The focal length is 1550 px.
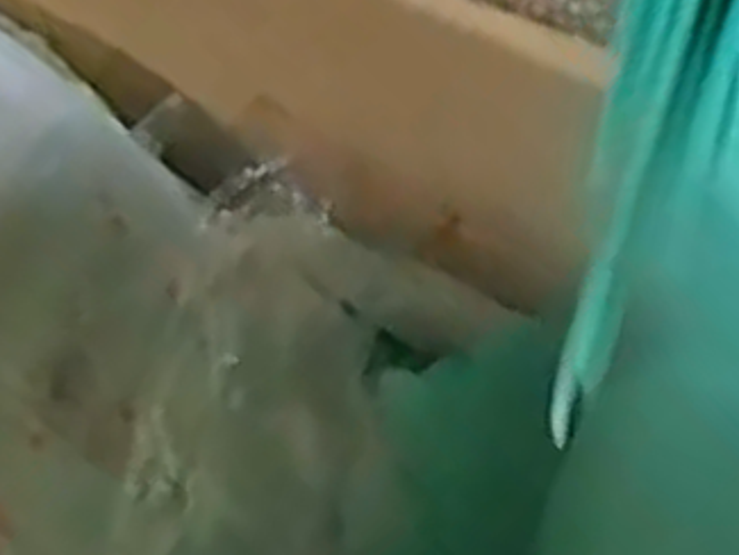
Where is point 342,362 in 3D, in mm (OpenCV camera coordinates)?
(-14, 45, 820)

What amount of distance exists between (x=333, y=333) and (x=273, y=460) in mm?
94

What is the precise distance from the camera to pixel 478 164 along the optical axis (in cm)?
87.7

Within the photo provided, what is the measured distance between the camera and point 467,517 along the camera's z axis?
0.810m

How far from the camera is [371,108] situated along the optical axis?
860 millimetres

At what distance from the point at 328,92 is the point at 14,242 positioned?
0.196m

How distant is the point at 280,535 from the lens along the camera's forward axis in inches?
29.70

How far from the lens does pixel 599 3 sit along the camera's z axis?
991 millimetres

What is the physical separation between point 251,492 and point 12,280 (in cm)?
15.0

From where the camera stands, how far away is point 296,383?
2.522ft

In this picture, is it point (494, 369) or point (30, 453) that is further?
point (494, 369)

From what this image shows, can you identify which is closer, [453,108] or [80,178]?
[80,178]

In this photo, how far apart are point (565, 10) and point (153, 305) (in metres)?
0.363

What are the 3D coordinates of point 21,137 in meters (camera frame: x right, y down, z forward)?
(-0.162, -0.065, 0.751)

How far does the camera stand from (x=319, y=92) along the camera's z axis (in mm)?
851

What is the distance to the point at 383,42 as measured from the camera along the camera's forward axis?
0.874m

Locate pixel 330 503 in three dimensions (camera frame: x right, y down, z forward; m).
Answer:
(-0.019, 0.113, 0.775)

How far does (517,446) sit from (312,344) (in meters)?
0.127

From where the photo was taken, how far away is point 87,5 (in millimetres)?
801

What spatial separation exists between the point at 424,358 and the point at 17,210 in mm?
237
